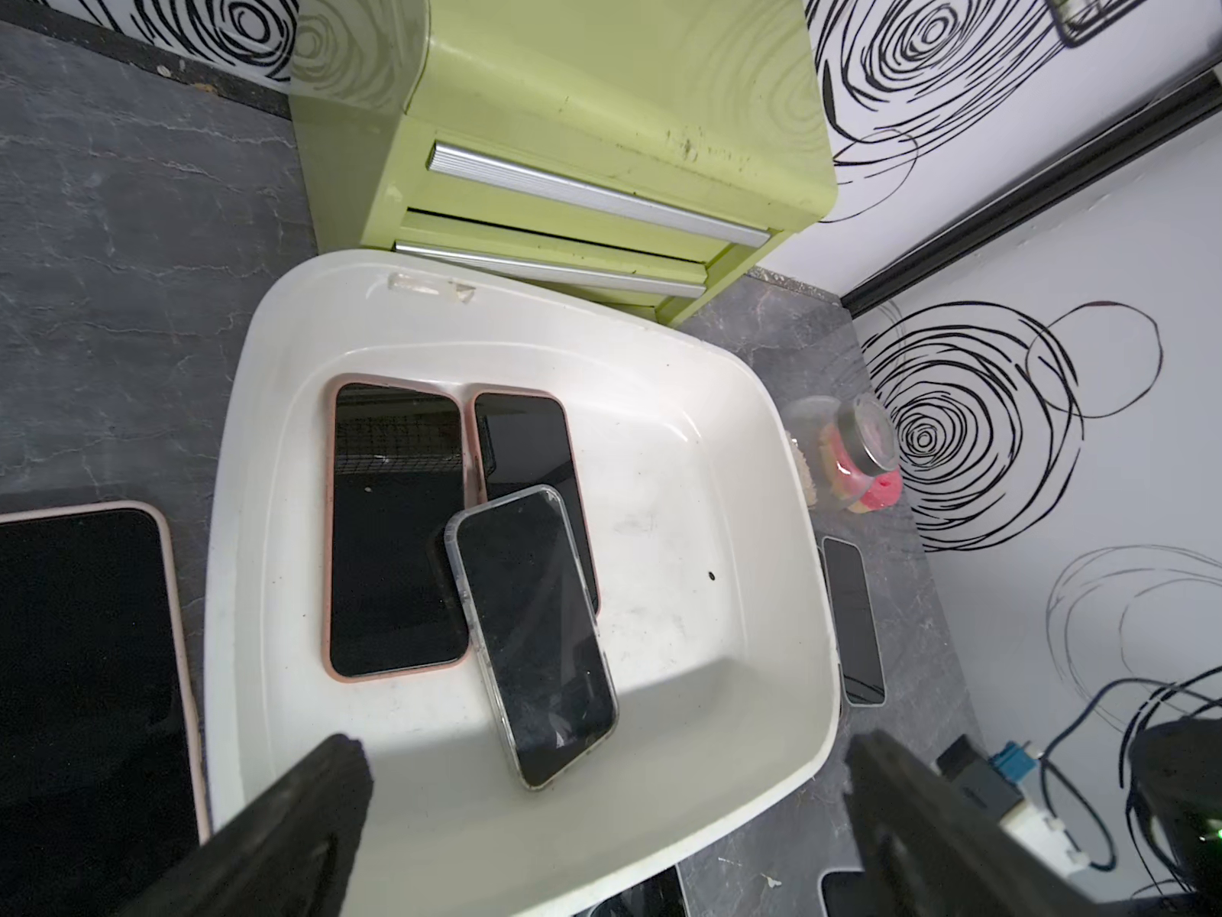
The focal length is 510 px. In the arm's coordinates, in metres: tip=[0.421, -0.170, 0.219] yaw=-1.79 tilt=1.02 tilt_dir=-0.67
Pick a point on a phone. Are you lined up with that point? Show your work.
Phone: at (509, 542)
Where the gripper would land if lowered vertically: (355, 720)
Gap right in the image ≈ 0.067 m
Gap up in the image ≈ 0.090 m
Image right, in the arm's axes = (cos(yaw), sin(yaw)) = (cos(-1.79), sin(-1.79)) = (-0.217, -0.976)
Image up, in the arm's axes = (-sin(yaw), cos(yaw)) = (0.976, -0.217)
Move = gap right * image right + gap up * image up = 0.067 * (-0.217, -0.976) + 0.090 * (0.976, -0.217) = (0.073, -0.085) m
Target = tip + move = (0.421, -0.170) + (0.073, -0.085) = (0.494, -0.255) m
Length of the move = sqrt(0.073^2 + (-0.085)^2) = 0.112 m
Lined up (within 0.02 m)? 0.112 >= 0.02, so no
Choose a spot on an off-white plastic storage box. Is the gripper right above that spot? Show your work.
Off-white plastic storage box: at (712, 613)
Where the gripper would land if lowered vertically: (355, 720)
Gap right in the image ≈ 0.251 m
Gap up in the image ≈ 0.066 m
Image right, in the arm's axes = (cos(yaw), sin(yaw)) = (cos(-1.79), sin(-1.79)) = (-0.217, -0.976)
Image up, in the arm's axes = (-sin(yaw), cos(yaw)) = (0.976, -0.217)
Move = gap right * image right + gap up * image up = 0.251 * (-0.217, -0.976) + 0.066 * (0.976, -0.217) = (0.010, -0.259) m
Target = tip + move = (0.421, -0.170) + (0.010, -0.259) = (0.431, -0.429) m
Length of the move = sqrt(0.010^2 + (-0.259)^2) = 0.259 m
Lined up (within 0.02 m)? 0.259 >= 0.02, so no
